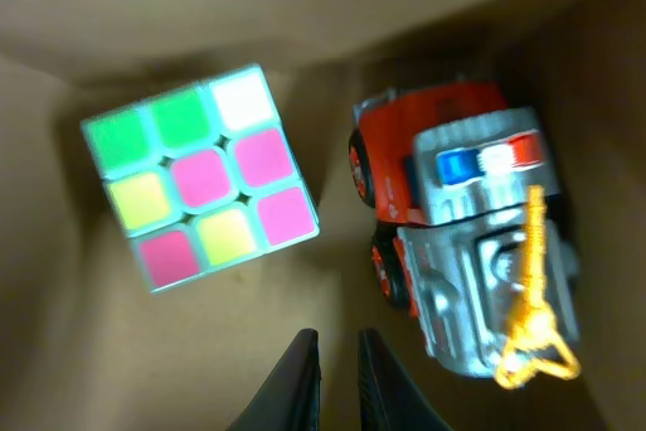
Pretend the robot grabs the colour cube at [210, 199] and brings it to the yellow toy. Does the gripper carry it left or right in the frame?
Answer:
right
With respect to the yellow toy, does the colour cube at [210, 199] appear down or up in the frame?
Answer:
up
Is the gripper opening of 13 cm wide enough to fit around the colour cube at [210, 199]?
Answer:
yes
